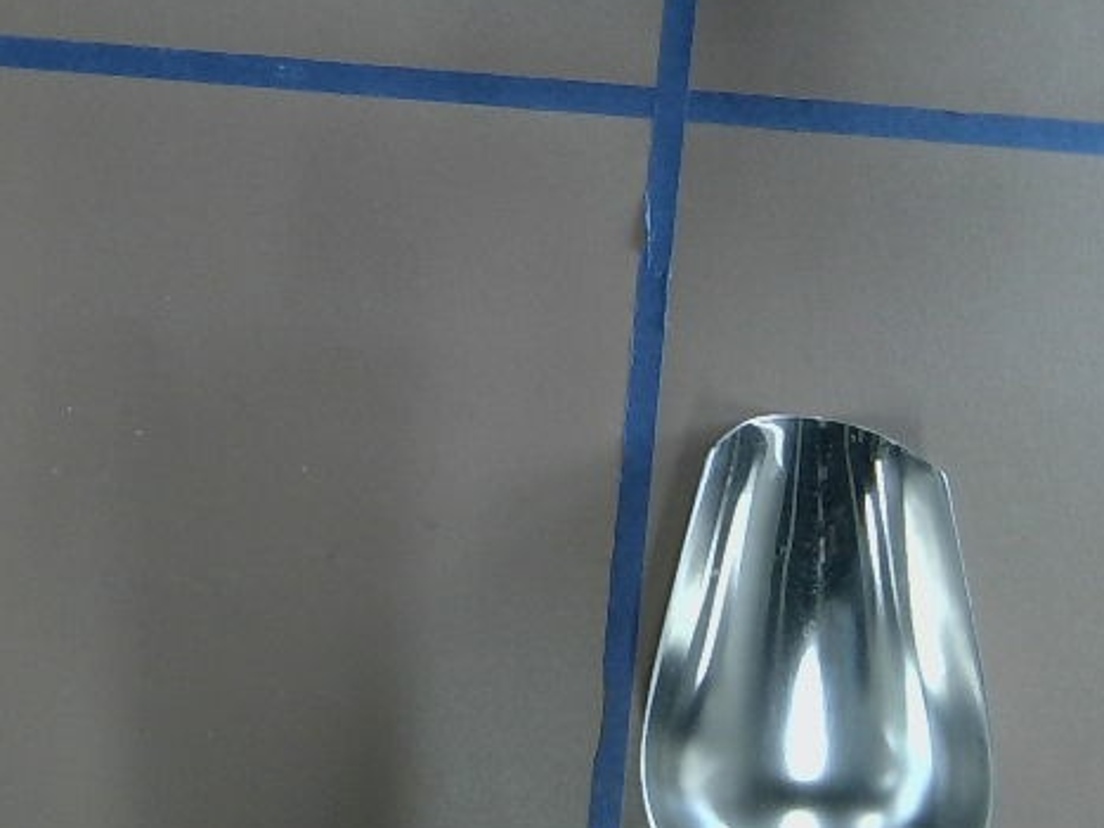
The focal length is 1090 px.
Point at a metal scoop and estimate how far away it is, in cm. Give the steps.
Location: (816, 772)
Opposite edges: (651, 686), (982, 686)
Size in the image = 982 − 651 = 331 px
Physical size ≈ 9.7 cm
Distance = focal length × physical size ÷ size in the image = 1090 × 9.7 ÷ 331 = 31.9 cm
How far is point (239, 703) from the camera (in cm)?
35.0
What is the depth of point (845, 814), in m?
0.317
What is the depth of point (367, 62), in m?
0.347
